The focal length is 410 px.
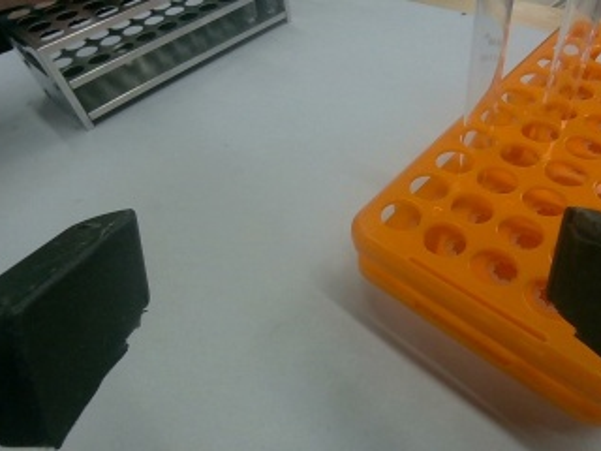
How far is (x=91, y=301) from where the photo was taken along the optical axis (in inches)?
2.74

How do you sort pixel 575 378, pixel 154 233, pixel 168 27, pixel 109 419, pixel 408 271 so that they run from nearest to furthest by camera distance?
pixel 575 378, pixel 408 271, pixel 109 419, pixel 154 233, pixel 168 27

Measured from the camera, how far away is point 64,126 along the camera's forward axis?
1.211ft

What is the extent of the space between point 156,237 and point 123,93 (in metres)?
0.175

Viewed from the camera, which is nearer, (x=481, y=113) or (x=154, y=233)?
(x=481, y=113)

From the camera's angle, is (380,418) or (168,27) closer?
(380,418)

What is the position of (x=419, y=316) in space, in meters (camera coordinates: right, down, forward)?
(0.059, 0.045, 0.200)

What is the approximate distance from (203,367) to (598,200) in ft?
0.643

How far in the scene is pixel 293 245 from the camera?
24.3 centimetres

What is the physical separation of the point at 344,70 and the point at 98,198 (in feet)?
0.755

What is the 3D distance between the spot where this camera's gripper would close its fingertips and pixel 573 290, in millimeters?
54

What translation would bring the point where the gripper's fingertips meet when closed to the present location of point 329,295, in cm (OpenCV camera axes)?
(0.2, 3.1, 10.4)

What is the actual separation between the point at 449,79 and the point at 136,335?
299mm

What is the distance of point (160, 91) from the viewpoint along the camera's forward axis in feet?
1.269

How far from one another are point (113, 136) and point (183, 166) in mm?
85

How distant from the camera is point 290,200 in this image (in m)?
0.268

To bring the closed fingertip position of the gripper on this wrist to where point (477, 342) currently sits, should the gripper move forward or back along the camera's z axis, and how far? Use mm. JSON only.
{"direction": "forward", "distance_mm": 50}

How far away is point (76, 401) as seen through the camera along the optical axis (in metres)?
0.065

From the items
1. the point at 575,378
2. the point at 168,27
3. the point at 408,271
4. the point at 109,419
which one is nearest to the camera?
the point at 575,378

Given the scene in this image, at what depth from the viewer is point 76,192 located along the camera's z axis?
1.002ft

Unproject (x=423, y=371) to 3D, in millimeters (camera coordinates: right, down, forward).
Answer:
(56, 66, 183)

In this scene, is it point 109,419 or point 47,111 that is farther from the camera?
point 47,111

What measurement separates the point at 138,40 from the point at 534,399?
38.6 cm

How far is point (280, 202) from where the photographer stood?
0.268m

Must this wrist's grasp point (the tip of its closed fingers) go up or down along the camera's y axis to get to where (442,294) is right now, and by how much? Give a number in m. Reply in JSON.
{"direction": "down", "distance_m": 0.020}

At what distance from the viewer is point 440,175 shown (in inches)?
7.61

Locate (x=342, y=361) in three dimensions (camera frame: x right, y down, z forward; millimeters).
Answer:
(20, 64, 192)
